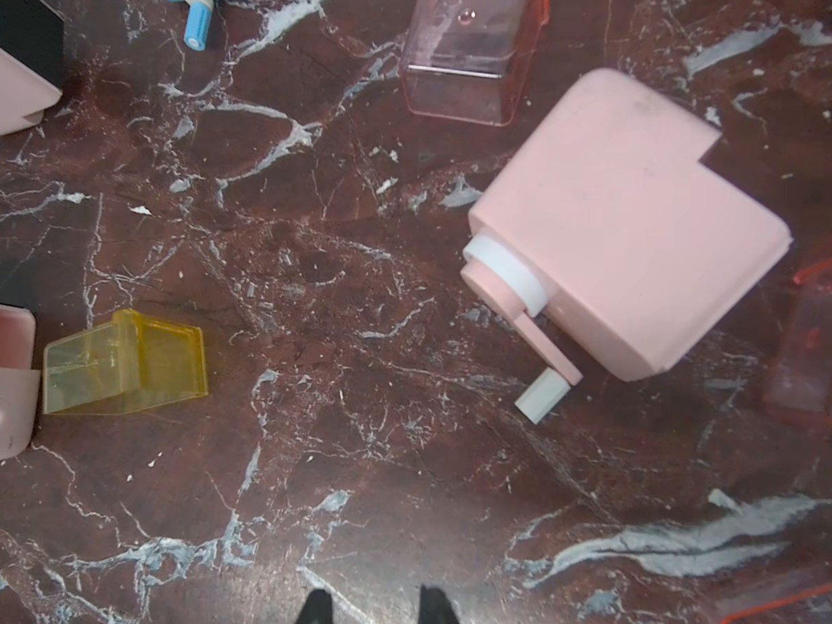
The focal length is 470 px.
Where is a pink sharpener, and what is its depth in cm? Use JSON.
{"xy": [620, 240], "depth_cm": 13.8}
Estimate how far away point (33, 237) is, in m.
0.284
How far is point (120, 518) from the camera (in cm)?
24.2
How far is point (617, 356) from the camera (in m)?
0.152
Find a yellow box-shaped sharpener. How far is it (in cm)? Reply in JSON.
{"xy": [129, 366], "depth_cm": 19.4}
